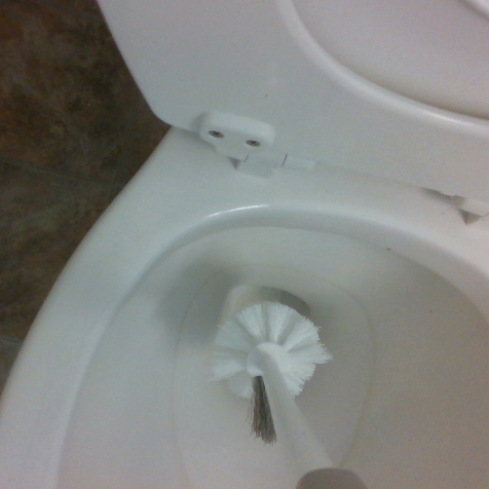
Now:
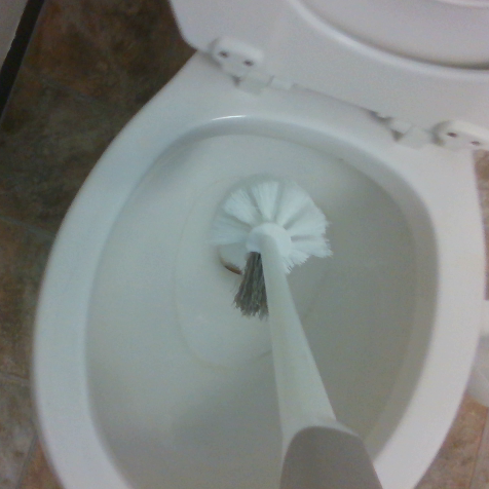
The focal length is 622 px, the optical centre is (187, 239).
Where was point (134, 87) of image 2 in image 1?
[98, 151]
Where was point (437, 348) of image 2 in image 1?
out of view
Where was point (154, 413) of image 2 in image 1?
out of view
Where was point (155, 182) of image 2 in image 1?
[134, 301]
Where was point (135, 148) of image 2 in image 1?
[101, 271]
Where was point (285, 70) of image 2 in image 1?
[310, 147]
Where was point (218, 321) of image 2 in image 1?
[233, 456]
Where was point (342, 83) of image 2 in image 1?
[396, 160]
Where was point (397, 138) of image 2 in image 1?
[471, 220]
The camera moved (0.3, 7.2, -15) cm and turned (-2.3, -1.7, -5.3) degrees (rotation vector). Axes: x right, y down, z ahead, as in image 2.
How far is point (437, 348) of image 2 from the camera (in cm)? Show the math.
Match in image 1: out of view, so can't triangulate
Estimated depth ≈ 49.8 cm
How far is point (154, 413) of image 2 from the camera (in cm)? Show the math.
Match in image 1: out of view, so can't triangulate
Estimated depth ≈ 56.1 cm
